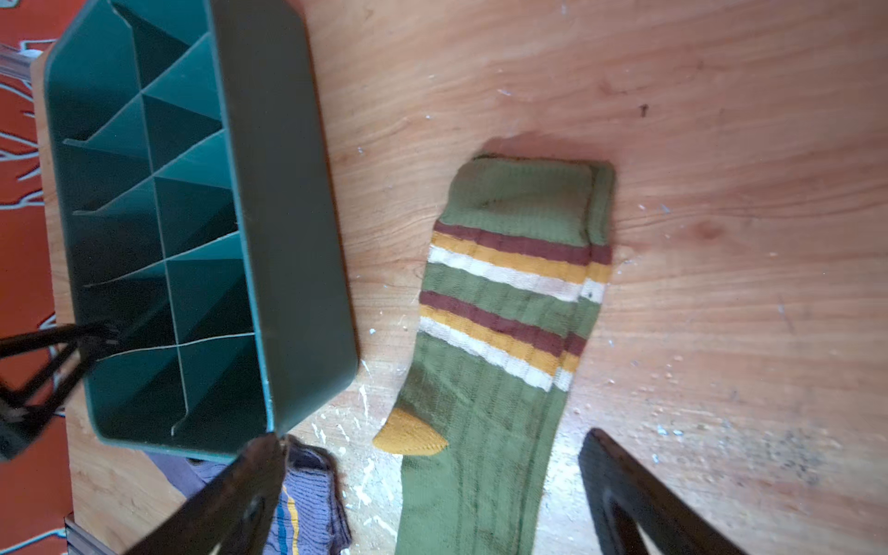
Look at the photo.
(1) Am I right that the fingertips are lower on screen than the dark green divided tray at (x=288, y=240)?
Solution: Yes.
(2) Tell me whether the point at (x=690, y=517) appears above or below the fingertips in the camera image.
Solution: Below.
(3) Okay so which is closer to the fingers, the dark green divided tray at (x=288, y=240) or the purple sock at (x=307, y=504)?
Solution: The dark green divided tray.
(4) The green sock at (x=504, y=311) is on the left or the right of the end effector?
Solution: Right.
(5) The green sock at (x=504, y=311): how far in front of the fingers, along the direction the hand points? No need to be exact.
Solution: 3 in.
